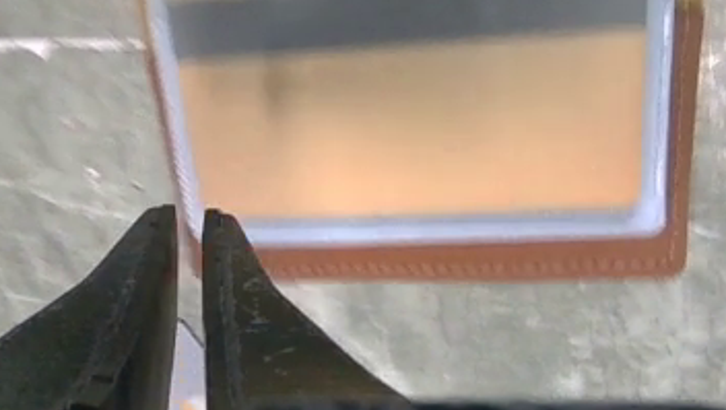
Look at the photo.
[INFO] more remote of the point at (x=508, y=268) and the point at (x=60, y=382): the point at (x=508, y=268)
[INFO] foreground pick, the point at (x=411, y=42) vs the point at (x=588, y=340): the point at (x=411, y=42)
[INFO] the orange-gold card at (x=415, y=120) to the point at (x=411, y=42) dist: 1.7 cm
